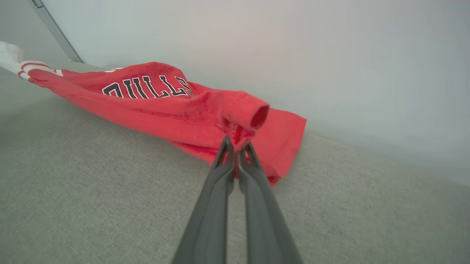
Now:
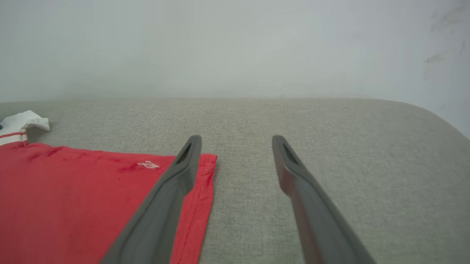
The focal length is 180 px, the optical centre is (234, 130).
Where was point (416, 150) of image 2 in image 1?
out of view
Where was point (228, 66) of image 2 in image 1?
[316, 88]
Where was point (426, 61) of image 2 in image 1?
out of view
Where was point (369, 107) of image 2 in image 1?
out of view
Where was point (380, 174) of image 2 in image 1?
out of view
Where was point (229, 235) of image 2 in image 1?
out of view
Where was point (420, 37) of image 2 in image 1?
out of view
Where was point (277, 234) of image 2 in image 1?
out of view
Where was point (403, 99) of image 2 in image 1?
out of view
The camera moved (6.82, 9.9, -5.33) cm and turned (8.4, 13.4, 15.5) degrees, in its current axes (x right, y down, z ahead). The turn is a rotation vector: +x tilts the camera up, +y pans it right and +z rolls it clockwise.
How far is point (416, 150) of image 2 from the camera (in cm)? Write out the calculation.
Same point in image 1: out of view, so can't triangulate
Depth by eye ≈ 21.2 cm
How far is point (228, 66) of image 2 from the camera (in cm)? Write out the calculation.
Same point in image 1: (316, 88)
Lens distortion: small
Without the rotation = (316, 88) rotated by (-8.4, -13.4, -15.5) degrees = (259, 104)
Disparity in y = 104 - 66 = 38 px
Pixels from centre = 104 - 130 = -26 px
Depth = (focal length · move down - pixels from centre · move ahead) / disparity = (180 · 9.9 - (-26) · (-5.33)) / 38 = (1782 - 138.58) / 38 = 1643.42 / 38 = 43.2 cm
